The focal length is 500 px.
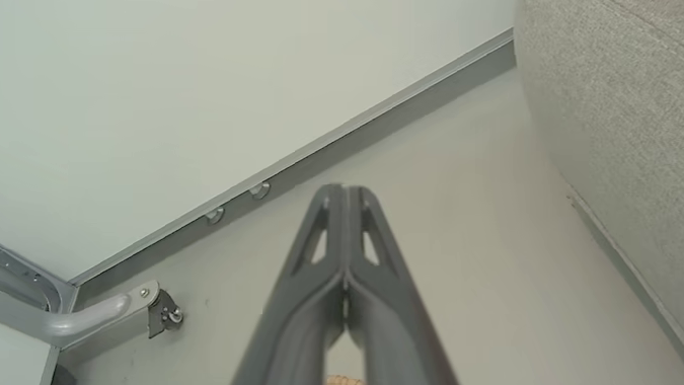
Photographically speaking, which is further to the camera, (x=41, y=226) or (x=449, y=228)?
(x=41, y=226)

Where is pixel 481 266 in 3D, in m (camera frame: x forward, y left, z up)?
(0.588, -0.161, -0.086)

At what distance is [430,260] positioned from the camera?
0.63 metres

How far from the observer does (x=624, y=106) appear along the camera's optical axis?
10.60 inches

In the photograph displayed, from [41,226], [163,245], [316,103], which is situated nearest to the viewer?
[316,103]

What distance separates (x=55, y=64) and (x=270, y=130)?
0.30m

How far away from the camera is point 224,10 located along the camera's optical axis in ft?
1.99

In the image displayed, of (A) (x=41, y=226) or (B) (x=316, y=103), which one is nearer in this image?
(B) (x=316, y=103)

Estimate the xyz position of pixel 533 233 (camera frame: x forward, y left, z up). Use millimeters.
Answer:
(580, -219, -47)

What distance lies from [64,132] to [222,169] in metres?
0.23

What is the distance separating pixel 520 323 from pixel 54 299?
77.8 cm

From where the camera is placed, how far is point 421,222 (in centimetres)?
67.1

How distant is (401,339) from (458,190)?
616 millimetres

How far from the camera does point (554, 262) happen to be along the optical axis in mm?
547

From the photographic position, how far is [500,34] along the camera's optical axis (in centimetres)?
69.5

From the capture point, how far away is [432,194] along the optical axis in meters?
0.69

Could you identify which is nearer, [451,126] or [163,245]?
[451,126]

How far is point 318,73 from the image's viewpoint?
690 mm

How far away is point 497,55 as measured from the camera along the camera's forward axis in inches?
31.06

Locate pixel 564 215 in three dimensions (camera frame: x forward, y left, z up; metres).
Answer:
(0.574, -0.252, -0.026)

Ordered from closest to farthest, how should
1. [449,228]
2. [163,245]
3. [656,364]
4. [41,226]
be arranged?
[656,364] < [449,228] < [41,226] < [163,245]

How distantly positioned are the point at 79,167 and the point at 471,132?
1.920 ft

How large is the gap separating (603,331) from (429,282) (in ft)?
0.63
